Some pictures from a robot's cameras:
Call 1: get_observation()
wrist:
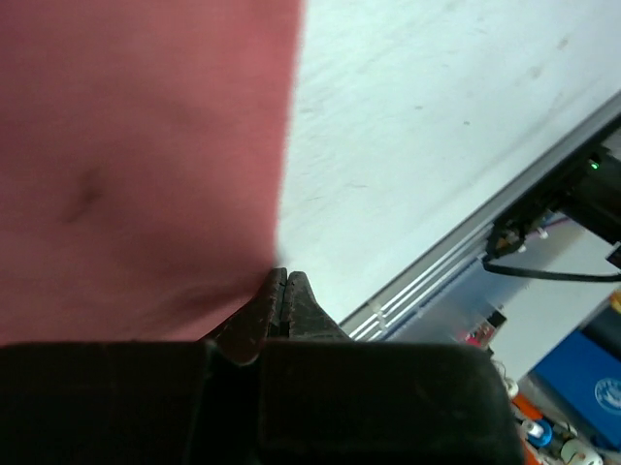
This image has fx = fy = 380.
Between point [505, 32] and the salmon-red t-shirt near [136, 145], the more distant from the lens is point [505, 32].
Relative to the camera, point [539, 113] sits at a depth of 0.218 m.
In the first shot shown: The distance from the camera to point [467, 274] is 0.380 m.
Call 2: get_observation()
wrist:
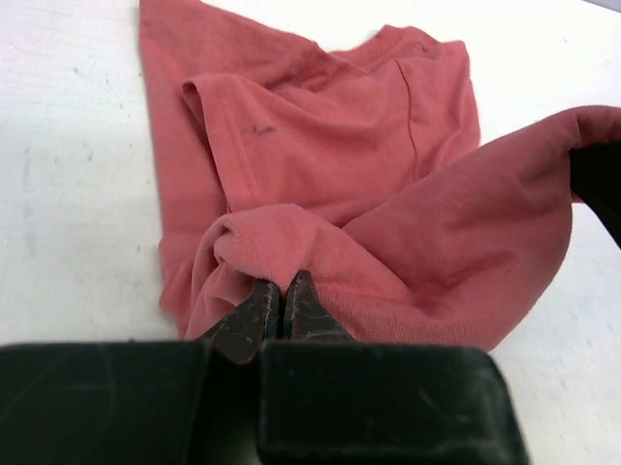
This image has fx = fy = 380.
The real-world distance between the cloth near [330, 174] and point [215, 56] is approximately 0.110 m.
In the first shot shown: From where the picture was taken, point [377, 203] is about 0.173 m away.
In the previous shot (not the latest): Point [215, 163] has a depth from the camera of 0.102 m.
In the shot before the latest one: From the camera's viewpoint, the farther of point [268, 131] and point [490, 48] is point [490, 48].
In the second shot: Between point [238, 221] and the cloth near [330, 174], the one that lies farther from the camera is the cloth near [330, 174].
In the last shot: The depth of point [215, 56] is 0.252 m.
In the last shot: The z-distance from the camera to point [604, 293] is 0.334 m.
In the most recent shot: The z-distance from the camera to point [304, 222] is 0.148 m.
